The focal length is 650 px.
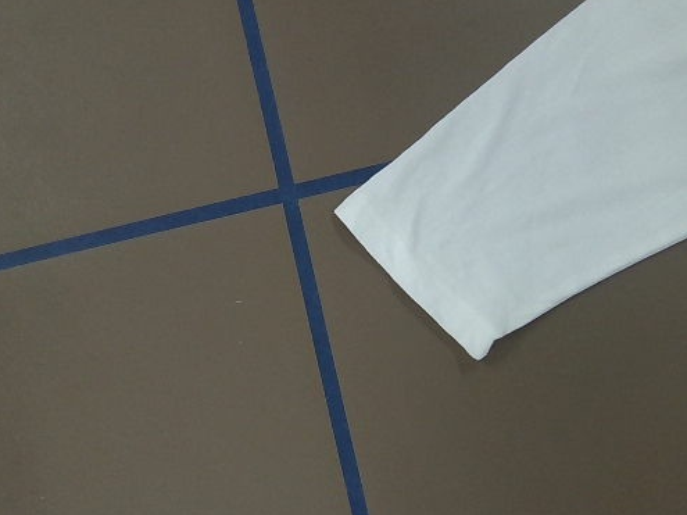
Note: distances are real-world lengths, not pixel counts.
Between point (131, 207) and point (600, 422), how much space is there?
32.0 cm

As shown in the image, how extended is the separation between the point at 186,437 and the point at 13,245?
6.55 inches

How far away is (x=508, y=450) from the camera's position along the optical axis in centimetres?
38.3

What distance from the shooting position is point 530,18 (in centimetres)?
40.9

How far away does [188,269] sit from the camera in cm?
41.0

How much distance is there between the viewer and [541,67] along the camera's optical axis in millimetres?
405

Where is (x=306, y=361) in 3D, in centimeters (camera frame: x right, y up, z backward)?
(-2.3, -6.5, -39.8)

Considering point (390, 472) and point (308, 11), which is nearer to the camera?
point (390, 472)

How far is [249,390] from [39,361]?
0.442 feet

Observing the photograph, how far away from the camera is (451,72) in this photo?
410 mm

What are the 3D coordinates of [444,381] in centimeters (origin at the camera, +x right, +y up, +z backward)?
(6.2, -7.6, -39.0)

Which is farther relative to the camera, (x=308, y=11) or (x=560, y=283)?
(x=308, y=11)

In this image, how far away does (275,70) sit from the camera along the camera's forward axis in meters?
0.42

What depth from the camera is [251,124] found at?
1.368ft

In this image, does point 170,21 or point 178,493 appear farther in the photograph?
point 170,21

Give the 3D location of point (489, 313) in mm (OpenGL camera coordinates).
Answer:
(89, -34, -389)

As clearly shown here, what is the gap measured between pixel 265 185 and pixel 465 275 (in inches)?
5.41

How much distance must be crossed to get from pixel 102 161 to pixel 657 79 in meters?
0.35

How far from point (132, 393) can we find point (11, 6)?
265mm

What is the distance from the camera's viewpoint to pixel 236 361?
0.40 m

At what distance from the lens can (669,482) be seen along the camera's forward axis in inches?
14.68
